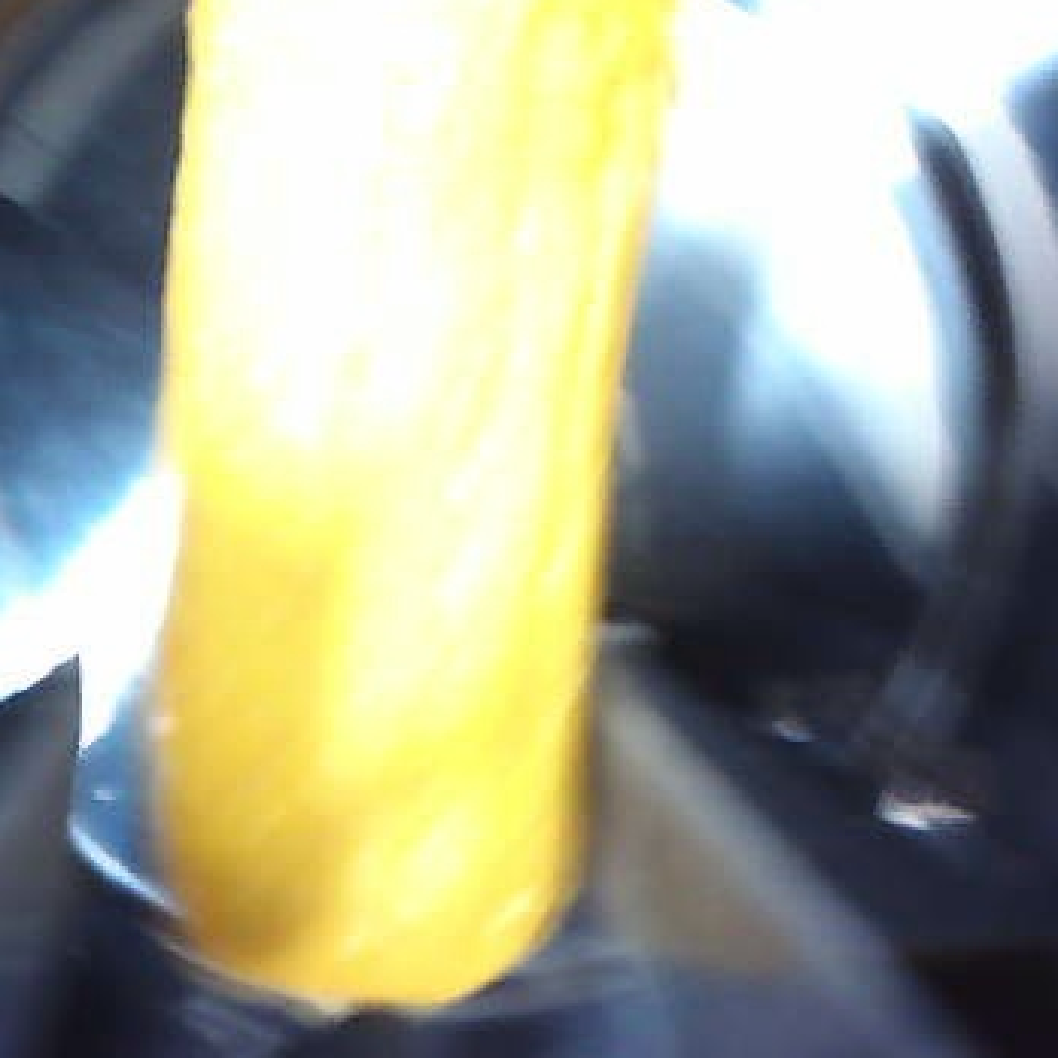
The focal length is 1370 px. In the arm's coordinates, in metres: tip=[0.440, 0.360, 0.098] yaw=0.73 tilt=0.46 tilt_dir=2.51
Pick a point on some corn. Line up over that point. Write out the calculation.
Corn: at (411, 323)
Going straight down, the gripper lands at: (369, 726)
Gap right in the image ~ 0.005 m
Gap up in the image ~ 0.034 m
Image right, in the arm's axes = (cos(yaw), sin(yaw)) = (cos(0.73), sin(0.73)) = (0.745, 0.667)
Image up, in the arm's axes = (-sin(yaw), cos(yaw)) = (-0.667, 0.745)
Move = gap right * image right + gap up * image up = 0.005 * (0.745, 0.667) + 0.034 * (-0.667, 0.745) = (-0.019, 0.029) m
Goal = tip + move = (0.440, 0.360) + (-0.019, 0.029) = (0.421, 0.389) m
Distance to move = sqrt((-0.019)**2 + 0.029**2) = 0.035 m
Lined up before moving (within 0.02 m)? 0.035 >= 0.02, so no
